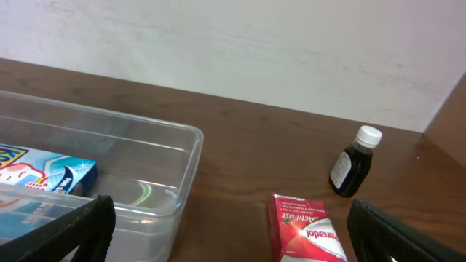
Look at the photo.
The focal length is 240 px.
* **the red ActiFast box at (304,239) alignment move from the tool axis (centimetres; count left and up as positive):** (-7.7, -13.6)
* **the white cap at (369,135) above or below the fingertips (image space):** above
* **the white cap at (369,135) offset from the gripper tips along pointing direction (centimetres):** 22.4
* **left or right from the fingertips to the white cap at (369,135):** right
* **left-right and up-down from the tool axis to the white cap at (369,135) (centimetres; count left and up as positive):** (-19.1, -7.1)
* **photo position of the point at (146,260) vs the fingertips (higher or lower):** lower
